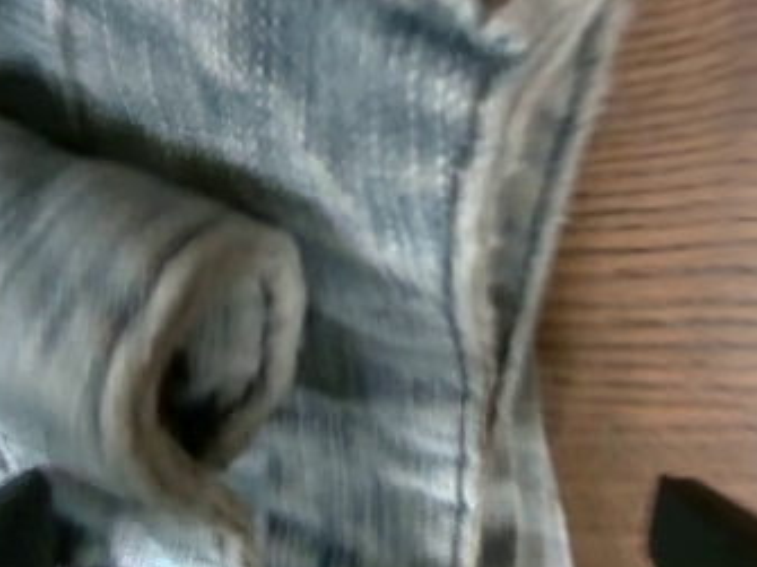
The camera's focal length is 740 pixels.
the denim @ (129,102) offset from gripper (L/R) (centimetres; count left as positive): 3.2
distance from camera to the denim @ (129,102) (centimetres): 9.8
